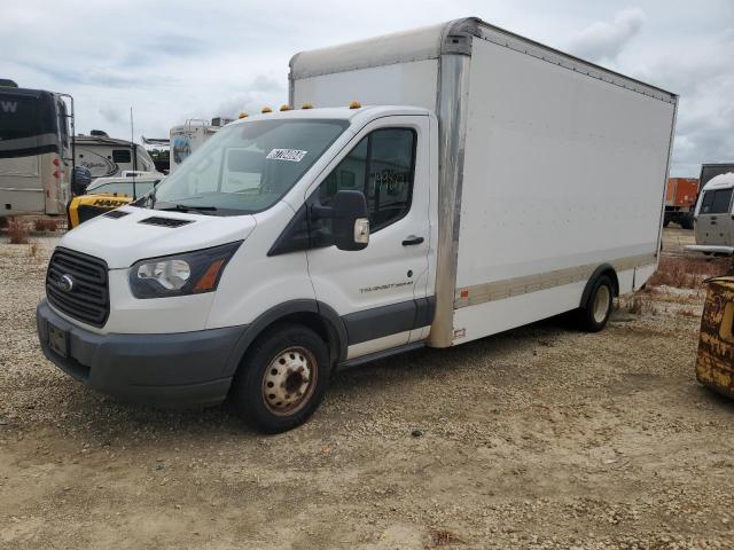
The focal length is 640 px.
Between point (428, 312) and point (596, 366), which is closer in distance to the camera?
point (428, 312)

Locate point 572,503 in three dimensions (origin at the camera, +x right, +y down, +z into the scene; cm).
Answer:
(118, 131, 367)

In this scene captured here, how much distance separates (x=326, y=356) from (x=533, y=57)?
3.43 metres

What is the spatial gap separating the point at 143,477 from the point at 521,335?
4975 millimetres

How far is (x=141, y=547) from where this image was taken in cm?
317

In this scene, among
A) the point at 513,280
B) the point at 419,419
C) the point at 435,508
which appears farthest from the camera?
the point at 513,280

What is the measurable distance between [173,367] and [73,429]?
47.4 inches

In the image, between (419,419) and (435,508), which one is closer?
(435,508)

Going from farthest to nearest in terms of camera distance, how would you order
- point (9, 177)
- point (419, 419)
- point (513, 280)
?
1. point (9, 177)
2. point (513, 280)
3. point (419, 419)

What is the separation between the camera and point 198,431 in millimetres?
4488

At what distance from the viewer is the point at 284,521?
135 inches

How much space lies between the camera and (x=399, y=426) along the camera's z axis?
4.70 m

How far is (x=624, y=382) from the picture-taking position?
5.97 metres

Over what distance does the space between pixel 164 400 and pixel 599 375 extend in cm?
412

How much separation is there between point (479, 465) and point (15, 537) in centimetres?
265

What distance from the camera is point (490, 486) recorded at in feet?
12.7

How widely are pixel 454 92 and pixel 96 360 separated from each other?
327 centimetres

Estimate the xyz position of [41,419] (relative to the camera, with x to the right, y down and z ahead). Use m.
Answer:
(-2.32, 1.04, 4.58)

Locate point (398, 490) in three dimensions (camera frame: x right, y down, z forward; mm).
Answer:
(185, 1270, 3766)

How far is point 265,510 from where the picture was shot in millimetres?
3529

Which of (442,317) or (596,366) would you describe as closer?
(442,317)

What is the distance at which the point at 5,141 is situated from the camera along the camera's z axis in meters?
14.1

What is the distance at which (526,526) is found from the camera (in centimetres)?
342
